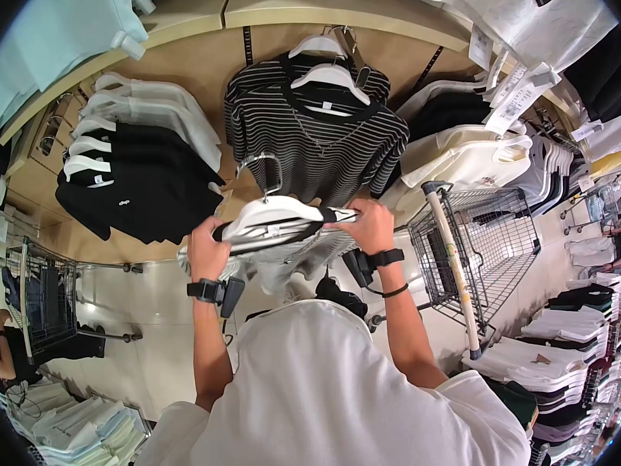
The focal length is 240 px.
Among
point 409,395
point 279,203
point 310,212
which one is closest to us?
point 409,395

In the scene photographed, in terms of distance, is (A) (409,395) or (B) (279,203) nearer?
(A) (409,395)

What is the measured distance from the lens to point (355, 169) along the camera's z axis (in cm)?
75.3

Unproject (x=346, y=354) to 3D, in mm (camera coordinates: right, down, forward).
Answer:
(50, 172, 303)

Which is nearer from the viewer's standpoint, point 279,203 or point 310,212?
point 279,203

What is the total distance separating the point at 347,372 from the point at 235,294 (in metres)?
0.220

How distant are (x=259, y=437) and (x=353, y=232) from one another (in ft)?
1.101

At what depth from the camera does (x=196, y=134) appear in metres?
0.580

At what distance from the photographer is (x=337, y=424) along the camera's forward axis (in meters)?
0.174

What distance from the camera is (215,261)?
351mm

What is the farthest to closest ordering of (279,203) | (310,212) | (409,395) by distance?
1. (310,212)
2. (279,203)
3. (409,395)

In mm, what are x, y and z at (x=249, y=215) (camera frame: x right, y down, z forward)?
(-87, -25, 335)

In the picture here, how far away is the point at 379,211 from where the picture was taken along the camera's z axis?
0.389 meters

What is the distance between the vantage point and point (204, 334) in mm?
334

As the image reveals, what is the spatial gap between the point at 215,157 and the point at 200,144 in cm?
11.8

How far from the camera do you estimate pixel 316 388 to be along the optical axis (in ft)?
0.764

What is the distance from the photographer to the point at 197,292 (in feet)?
1.085

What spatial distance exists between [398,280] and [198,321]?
1.107ft

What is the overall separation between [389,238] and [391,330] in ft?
0.552

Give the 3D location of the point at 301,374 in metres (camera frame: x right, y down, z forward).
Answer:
(-0.012, 0.176, 0.260)

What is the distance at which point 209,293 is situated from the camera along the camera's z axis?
0.333m

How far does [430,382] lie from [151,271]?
152.2 centimetres
